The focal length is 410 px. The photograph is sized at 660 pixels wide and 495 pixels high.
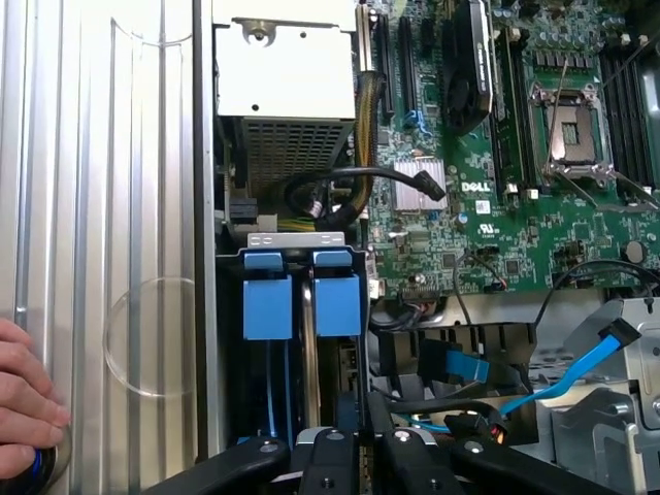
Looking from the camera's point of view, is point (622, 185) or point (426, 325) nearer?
point (426, 325)

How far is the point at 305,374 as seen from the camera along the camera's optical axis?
0.19m

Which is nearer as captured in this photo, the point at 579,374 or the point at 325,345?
the point at 325,345

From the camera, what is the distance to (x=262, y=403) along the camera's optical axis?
0.667 feet

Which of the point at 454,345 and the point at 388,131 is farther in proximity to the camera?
the point at 388,131

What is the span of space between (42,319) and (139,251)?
8.8cm

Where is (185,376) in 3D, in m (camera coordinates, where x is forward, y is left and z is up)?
(0.321, 0.114, -0.099)

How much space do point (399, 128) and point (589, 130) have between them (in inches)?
7.36

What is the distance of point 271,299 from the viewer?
17.9 centimetres

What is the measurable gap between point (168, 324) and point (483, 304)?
0.27 m

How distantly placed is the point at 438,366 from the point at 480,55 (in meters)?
0.24

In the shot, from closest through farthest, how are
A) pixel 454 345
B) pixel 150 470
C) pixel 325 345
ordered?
pixel 454 345 → pixel 325 345 → pixel 150 470

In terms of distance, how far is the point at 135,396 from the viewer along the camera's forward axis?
0.31 meters

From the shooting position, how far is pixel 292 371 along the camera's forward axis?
0.696ft

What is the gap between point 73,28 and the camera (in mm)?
340

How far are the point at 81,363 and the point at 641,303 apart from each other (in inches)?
16.12

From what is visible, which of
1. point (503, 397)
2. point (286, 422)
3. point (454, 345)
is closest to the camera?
point (454, 345)

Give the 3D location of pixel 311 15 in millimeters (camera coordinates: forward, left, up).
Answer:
(188, 8, 110)

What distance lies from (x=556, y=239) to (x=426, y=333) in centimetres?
18.9

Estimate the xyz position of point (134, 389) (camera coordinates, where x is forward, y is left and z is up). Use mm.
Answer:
(312, 151, -106)

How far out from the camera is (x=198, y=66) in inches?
6.85

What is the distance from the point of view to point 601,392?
0.21m

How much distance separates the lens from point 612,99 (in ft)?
1.27
